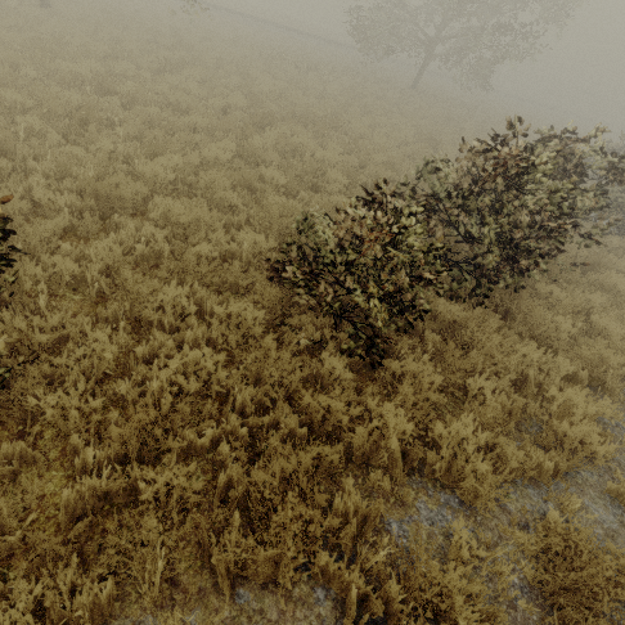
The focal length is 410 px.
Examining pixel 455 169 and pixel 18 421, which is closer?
pixel 18 421

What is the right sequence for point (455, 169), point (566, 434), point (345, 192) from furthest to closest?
1. point (345, 192)
2. point (455, 169)
3. point (566, 434)

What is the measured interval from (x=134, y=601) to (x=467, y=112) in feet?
93.1

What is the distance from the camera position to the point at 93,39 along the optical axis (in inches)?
533

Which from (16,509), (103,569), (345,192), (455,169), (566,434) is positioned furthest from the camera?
(345,192)

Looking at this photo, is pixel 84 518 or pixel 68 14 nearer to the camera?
pixel 84 518

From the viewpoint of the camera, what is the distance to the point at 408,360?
517cm

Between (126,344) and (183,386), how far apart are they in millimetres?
1073

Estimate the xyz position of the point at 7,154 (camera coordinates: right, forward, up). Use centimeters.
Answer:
(-506, 639, 262)

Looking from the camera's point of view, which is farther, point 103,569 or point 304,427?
point 304,427

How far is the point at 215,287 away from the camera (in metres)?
5.51

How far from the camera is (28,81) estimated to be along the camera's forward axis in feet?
29.2

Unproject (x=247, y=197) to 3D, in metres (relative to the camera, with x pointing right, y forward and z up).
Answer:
(-1.27, 7.74, 2.25)

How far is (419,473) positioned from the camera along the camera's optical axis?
4.58 m

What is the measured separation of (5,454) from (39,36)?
12810 mm

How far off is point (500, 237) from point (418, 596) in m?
5.23

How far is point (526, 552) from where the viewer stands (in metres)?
4.15

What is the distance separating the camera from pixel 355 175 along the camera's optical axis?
10.1 m

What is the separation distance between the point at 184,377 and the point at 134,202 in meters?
3.73

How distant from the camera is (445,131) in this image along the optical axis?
64.4 feet

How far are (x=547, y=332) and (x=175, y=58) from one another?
15.5 metres

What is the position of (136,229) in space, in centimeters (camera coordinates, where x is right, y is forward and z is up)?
(-275, 621, 131)
